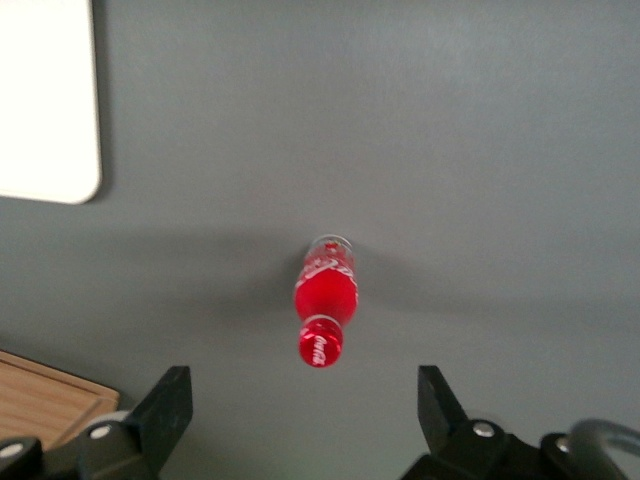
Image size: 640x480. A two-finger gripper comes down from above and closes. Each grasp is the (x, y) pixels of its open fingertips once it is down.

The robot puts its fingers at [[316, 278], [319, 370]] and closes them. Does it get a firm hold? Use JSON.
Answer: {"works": true}

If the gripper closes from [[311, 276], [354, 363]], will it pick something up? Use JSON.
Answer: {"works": true}

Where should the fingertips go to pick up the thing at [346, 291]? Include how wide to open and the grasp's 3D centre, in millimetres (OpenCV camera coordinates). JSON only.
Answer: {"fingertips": [[287, 312], [360, 320]], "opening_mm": 49, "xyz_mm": [-1, 51, 260]}

